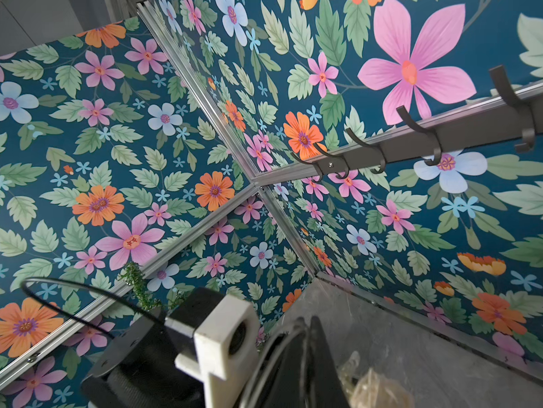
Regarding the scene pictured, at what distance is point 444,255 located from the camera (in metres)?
0.347

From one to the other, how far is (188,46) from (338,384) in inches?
29.20

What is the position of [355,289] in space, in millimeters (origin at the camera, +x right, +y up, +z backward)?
(260, -243, -670)

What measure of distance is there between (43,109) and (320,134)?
67.5cm

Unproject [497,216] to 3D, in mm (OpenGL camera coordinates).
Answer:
(280, -14, -247)

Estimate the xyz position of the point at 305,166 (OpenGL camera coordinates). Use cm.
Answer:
(7.4, 7.4, -46.5)

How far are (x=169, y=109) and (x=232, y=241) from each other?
1.400 feet

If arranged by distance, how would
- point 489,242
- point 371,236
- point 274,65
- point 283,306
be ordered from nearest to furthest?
1. point 489,242
2. point 274,65
3. point 371,236
4. point 283,306

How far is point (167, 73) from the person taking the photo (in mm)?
718

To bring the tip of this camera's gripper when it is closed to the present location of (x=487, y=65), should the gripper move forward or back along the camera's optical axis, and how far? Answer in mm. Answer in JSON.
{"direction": "forward", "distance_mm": 82}

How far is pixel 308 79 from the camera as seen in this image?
35.6 centimetres

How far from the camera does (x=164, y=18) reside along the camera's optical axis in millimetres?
640

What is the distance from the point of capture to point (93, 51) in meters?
0.656

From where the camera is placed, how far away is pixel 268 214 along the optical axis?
84.1cm

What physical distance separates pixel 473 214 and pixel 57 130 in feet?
2.906

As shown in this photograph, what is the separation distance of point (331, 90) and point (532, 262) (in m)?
0.337

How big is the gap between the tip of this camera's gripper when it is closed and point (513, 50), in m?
0.258

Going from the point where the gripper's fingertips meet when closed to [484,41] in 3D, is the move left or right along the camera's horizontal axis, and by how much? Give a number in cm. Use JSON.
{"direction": "right", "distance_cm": 17.0}

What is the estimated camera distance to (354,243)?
1.798ft

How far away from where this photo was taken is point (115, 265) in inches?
26.81

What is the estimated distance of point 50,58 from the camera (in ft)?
2.055

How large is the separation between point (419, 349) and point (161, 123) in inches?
33.19

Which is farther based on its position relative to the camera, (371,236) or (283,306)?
(283,306)

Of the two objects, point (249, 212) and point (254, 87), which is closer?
point (254, 87)

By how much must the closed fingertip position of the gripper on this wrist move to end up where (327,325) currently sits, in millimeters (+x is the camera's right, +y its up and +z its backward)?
(148, -269, -537)

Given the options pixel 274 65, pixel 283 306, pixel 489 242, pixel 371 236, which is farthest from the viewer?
pixel 283 306
